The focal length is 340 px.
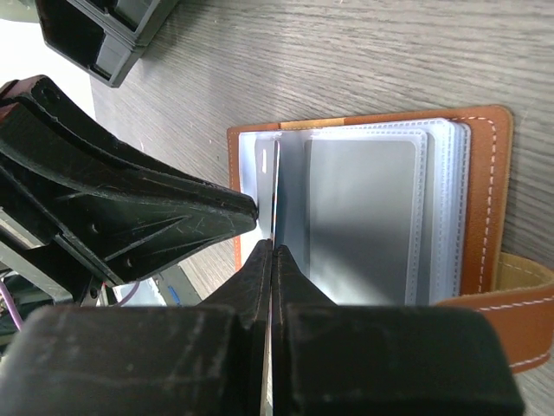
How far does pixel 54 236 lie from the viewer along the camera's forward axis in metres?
0.147

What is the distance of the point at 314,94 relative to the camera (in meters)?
0.148

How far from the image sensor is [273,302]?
0.082 meters

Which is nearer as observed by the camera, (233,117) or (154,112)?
(233,117)

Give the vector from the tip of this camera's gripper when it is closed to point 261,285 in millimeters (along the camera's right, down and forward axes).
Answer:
(-2, 3, -56)

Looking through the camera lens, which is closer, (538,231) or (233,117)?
(538,231)

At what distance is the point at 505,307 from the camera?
0.080 meters

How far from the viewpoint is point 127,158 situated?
0.538ft

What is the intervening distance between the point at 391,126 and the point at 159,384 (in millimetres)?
107

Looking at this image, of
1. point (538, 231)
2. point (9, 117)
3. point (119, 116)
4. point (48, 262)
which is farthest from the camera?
point (119, 116)

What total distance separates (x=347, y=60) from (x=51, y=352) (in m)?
0.130

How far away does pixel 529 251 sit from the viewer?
9.2cm

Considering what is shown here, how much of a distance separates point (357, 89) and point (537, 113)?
60 mm

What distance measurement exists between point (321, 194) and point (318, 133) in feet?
0.086

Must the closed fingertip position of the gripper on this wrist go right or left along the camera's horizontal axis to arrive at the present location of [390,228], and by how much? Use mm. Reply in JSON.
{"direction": "right", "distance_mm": 43}

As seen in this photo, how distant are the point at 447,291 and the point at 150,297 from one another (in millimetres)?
520

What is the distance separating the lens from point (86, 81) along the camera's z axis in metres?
0.670

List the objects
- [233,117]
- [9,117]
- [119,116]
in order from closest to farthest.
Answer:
[9,117]
[233,117]
[119,116]

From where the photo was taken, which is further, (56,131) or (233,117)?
(233,117)

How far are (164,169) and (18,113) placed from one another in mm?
63

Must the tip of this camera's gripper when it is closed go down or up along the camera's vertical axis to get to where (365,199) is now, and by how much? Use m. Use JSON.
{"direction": "up", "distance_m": 0.021}

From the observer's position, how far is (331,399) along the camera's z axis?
29 mm

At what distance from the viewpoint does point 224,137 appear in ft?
0.743

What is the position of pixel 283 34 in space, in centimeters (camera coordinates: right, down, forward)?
(0.2, -8.0, 15.6)

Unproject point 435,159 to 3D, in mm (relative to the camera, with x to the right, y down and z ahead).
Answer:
(48, -15, 103)

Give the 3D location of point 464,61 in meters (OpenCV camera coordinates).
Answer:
(0.053, -0.042, 0.096)

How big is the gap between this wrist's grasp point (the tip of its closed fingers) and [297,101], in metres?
0.069
